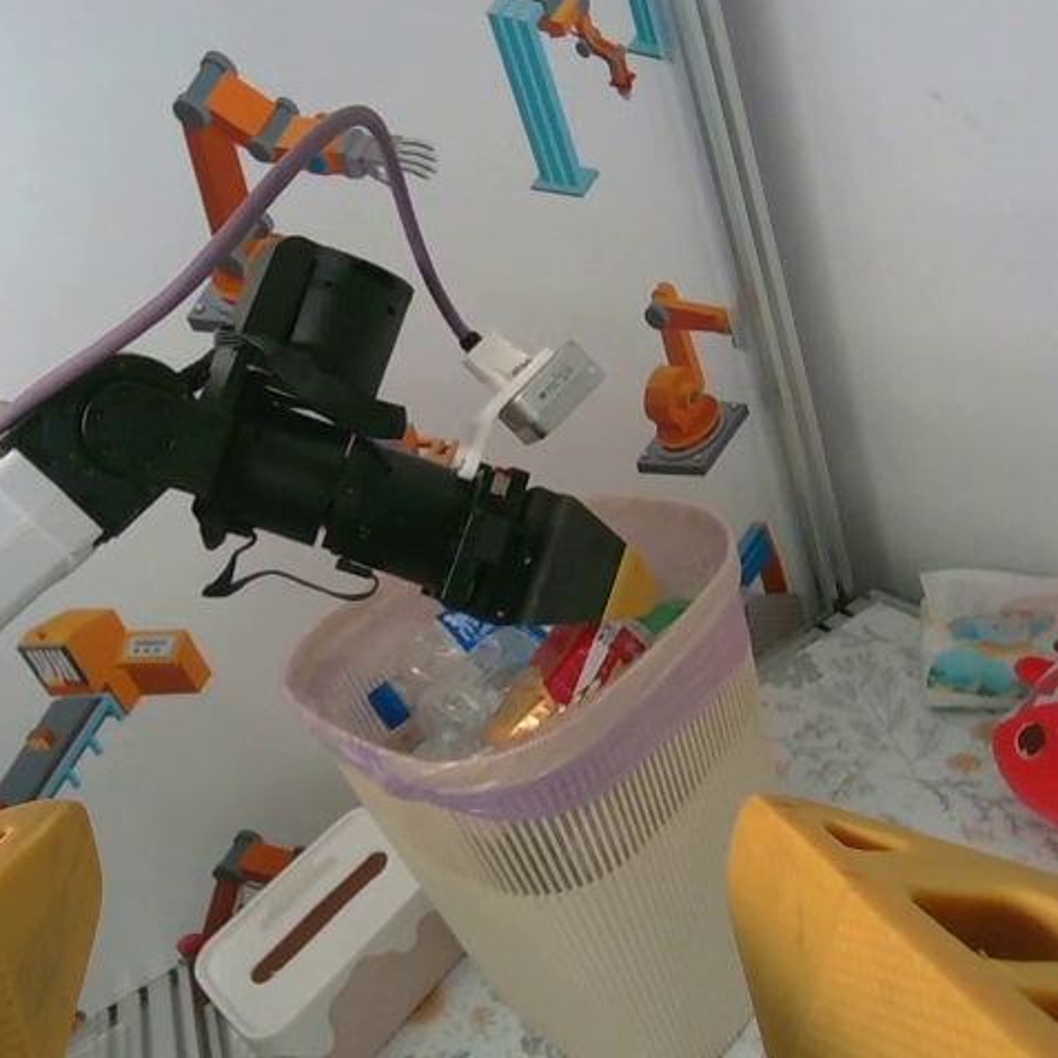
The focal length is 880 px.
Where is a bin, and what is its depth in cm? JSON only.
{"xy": [566, 852], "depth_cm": 43.3}
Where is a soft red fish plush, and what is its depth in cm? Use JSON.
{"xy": [1054, 748], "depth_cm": 54.4}
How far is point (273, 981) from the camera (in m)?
0.616
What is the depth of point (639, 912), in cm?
46.3
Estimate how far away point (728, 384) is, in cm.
81.6
